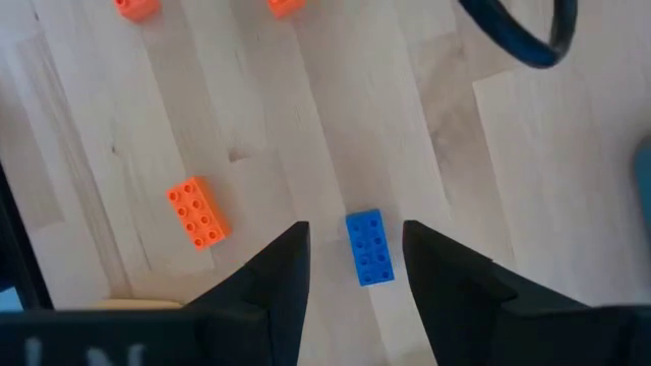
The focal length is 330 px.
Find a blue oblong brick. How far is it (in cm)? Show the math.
Location: (368, 247)
Opposite edges: (362, 212), (377, 283)
Span in the image = sqrt((377 - 362)^2 + (283 - 212)^2) = 73 px
Actual span ≈ 6.7 cm
Distance from the camera = focal length * actual span / span in the image = 330 * 6.7 / 73 = 30.3 cm
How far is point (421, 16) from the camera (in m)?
0.294
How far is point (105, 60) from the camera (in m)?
0.318
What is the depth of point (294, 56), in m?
0.305
